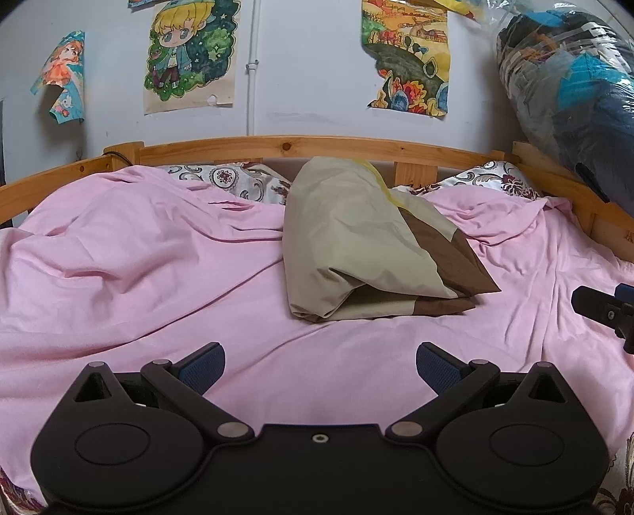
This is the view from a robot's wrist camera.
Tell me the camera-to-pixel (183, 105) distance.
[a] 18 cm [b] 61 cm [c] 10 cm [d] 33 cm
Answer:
[b]
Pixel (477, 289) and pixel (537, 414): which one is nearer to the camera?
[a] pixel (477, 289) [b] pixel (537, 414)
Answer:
[b]
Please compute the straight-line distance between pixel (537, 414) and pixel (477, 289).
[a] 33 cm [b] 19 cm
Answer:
[a]
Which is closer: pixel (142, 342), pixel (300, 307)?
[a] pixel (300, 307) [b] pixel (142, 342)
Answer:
[b]
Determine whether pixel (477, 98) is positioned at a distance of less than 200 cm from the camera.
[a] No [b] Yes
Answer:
[b]
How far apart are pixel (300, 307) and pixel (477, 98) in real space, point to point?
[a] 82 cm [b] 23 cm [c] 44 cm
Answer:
[a]
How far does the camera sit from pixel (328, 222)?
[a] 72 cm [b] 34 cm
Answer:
[b]
